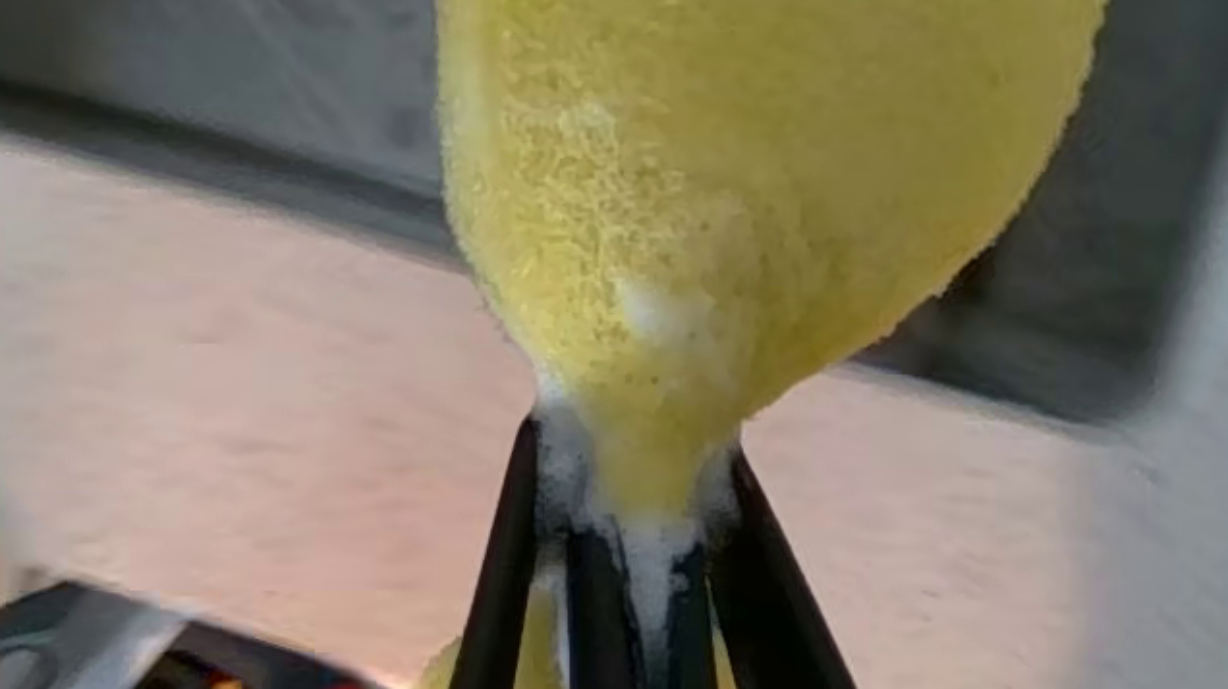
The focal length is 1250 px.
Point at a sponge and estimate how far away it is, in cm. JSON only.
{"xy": [750, 118], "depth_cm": 9.3}
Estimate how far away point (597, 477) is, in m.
0.101
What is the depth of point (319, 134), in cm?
51.0
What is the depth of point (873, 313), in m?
0.101
